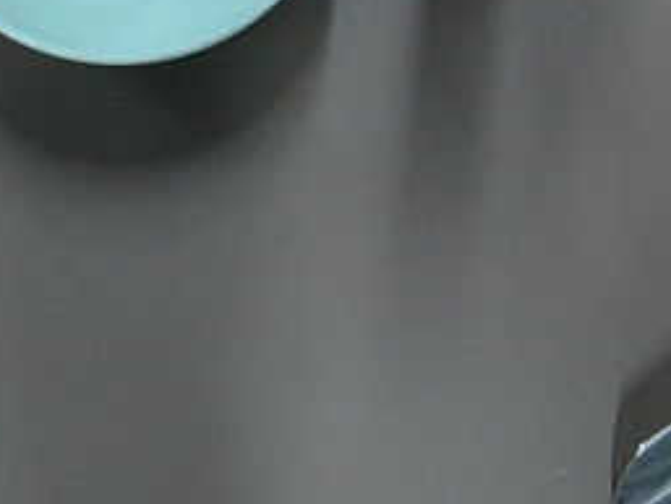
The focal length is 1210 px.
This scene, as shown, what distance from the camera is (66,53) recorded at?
34.6 centimetres

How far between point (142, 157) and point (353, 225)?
7.4 cm

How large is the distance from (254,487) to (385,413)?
0.163ft

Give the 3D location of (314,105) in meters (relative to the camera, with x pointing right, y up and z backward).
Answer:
(-0.007, 0.048, -0.402)

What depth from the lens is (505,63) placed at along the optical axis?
15.92 inches

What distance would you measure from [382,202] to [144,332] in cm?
9.0

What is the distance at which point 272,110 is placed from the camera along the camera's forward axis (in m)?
0.402

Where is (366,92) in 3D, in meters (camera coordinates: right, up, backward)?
(0.010, 0.052, -0.403)

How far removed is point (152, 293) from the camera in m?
0.398

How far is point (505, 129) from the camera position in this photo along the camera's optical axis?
0.403 meters

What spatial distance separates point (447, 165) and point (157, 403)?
0.405ft

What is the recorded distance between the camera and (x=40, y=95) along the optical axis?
0.401 m

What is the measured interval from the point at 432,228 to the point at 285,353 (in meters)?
0.063

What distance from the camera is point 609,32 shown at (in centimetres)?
40.5

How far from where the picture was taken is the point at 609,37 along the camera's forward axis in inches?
15.96

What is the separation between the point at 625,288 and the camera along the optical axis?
0.401 metres

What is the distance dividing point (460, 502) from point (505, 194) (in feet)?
0.334

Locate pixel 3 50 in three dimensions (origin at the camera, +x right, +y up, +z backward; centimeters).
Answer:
(-11.1, 6.7, -40.1)
